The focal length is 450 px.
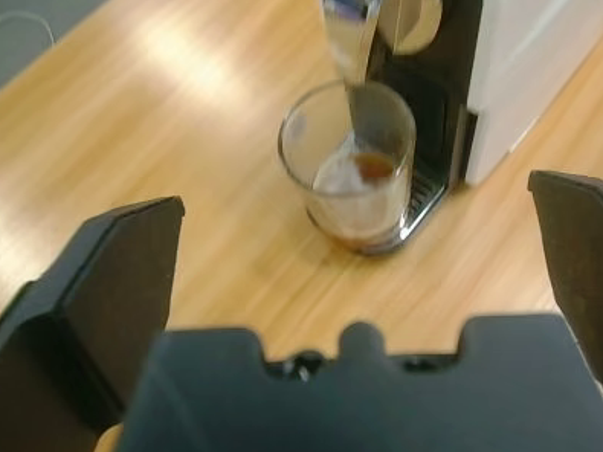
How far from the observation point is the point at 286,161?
239 millimetres

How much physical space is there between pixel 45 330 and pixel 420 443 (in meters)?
0.06

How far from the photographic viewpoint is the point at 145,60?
44.8 centimetres

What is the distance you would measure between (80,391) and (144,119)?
0.37 m

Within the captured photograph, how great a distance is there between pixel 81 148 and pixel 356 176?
25.4 cm

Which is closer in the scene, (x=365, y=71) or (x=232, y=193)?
(x=365, y=71)

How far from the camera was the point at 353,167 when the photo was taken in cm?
31.4

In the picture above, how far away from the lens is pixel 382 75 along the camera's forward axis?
249 millimetres

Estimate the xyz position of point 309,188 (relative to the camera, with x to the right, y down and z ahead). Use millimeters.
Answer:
(4, -19, 234)

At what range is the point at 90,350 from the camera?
82 mm

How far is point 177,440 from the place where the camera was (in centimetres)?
4.8

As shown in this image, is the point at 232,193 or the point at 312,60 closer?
the point at 232,193

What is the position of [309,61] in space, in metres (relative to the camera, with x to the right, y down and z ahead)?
(0.007, -0.146, 0.406)

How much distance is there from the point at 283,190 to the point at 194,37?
0.641ft

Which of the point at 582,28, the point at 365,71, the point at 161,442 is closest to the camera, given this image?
the point at 161,442

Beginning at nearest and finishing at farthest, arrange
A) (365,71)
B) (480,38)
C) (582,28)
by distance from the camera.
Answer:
1. (480,38)
2. (365,71)
3. (582,28)

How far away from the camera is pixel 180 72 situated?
0.43 meters

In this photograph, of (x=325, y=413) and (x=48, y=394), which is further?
(x=48, y=394)

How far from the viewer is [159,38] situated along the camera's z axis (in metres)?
0.46

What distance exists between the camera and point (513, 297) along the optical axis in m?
0.29

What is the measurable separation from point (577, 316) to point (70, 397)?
9.8cm

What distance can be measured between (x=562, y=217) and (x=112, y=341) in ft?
0.32

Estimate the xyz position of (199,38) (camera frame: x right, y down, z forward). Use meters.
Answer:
(-0.096, -0.177, 0.446)
